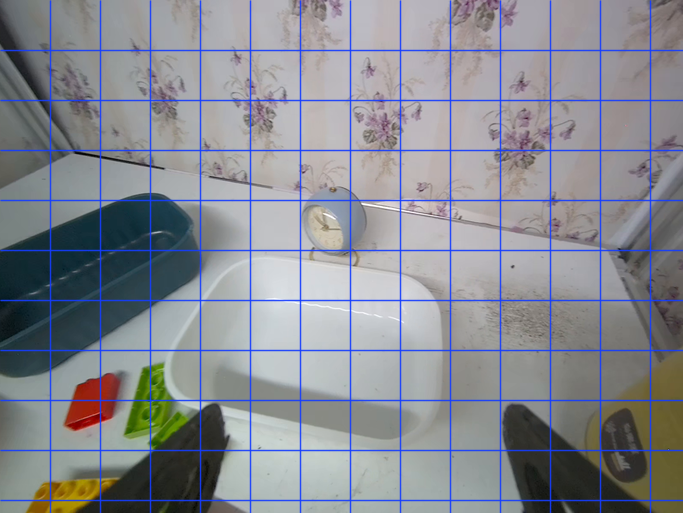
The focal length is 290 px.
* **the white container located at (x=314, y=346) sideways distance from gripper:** 50 mm to the left
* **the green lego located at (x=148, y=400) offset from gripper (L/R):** 210 mm to the left
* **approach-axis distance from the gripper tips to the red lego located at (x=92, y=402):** 130 mm
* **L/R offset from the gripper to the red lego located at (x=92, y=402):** 259 mm to the left
